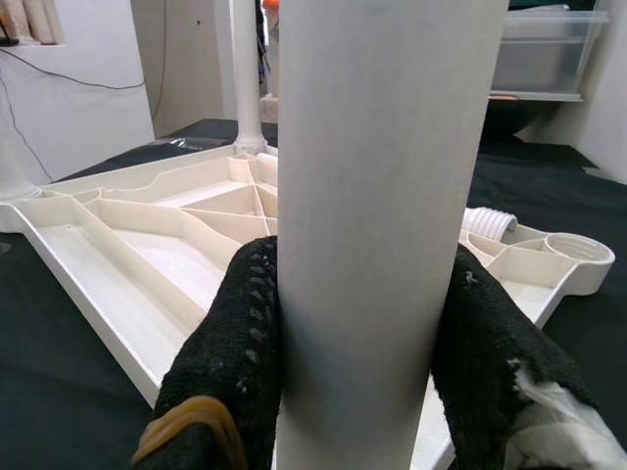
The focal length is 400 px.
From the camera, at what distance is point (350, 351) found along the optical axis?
2.65 inches

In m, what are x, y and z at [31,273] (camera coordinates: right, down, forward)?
(-0.207, 0.031, 0.289)

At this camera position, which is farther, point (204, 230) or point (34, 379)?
point (204, 230)

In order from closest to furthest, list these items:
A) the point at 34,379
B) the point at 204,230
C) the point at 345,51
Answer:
the point at 345,51
the point at 34,379
the point at 204,230

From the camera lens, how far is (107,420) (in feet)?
0.632

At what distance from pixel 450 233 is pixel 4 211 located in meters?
0.397

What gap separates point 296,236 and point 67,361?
22.0 cm

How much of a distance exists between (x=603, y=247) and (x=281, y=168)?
13.49 inches

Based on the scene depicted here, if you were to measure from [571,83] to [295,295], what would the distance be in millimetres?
878

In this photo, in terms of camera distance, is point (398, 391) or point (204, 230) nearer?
point (398, 391)

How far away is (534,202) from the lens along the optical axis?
459mm

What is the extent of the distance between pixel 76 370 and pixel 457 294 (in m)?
0.223

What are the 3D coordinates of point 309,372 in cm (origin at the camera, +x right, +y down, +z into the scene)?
(-0.1, 2.6, 7.2)

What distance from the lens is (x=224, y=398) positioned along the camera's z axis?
0.054 m

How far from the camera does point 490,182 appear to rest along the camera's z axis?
50.2 centimetres

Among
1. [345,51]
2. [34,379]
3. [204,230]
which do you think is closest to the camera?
[345,51]

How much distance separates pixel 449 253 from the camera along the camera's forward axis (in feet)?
0.217

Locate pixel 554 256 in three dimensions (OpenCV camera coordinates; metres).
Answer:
(0.188, 0.019, 0.304)

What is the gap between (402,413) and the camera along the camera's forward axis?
78mm

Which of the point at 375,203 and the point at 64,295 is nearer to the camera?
the point at 375,203

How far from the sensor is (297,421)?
0.259ft

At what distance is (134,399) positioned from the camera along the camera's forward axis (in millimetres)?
202

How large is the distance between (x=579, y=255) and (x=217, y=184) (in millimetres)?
374
